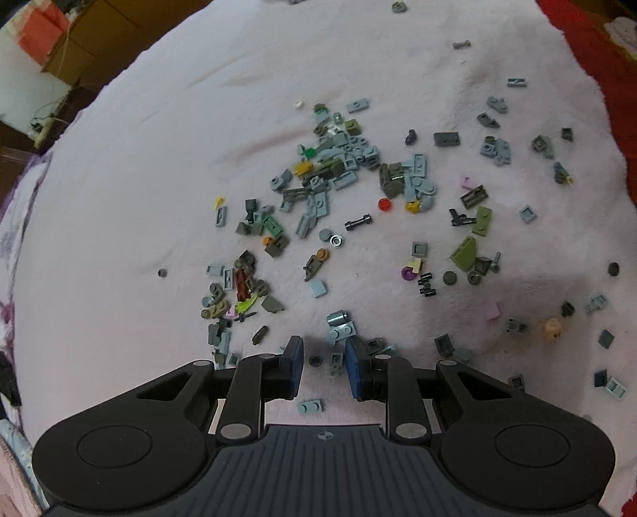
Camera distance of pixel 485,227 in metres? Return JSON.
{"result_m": 0.147}
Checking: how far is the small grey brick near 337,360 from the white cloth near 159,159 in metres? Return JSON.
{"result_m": 0.303}
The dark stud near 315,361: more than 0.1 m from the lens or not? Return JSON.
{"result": true}
